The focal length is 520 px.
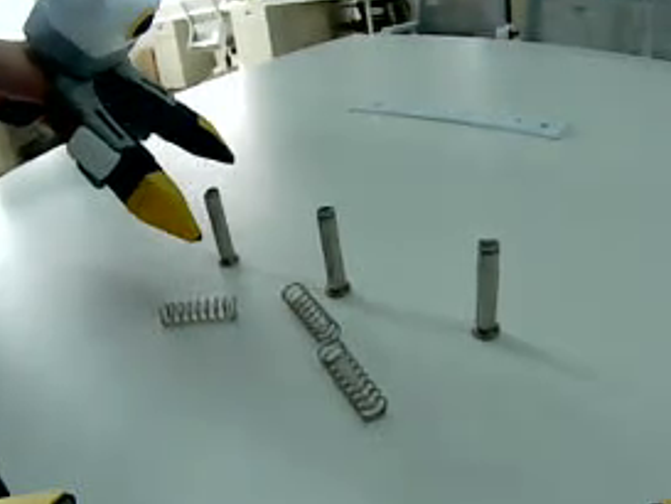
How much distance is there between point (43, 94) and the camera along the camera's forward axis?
0.905 ft

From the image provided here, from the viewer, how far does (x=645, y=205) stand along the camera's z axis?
38.7 cm

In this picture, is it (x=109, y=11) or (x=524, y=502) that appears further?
(x=109, y=11)

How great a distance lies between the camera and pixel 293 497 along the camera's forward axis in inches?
8.37

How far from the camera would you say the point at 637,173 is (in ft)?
1.434

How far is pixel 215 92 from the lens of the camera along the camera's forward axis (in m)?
0.902

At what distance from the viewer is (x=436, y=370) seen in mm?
269

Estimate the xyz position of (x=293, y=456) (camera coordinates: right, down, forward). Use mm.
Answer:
(-20, 96, 232)

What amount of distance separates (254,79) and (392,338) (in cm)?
77.9

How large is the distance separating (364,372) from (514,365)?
3.17 inches

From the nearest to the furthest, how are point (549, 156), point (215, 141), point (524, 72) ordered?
point (215, 141), point (549, 156), point (524, 72)

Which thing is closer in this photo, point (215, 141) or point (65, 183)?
point (215, 141)

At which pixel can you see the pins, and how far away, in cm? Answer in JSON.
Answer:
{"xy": [330, 249], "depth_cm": 31.9}

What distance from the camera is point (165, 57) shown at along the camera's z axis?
169.55 inches

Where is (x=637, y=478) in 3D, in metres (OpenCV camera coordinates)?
(0.135, 0.101, 0.189)

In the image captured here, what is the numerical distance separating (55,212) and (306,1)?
328.8cm

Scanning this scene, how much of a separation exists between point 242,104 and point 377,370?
2.022 ft

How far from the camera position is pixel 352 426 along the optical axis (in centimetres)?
24.4
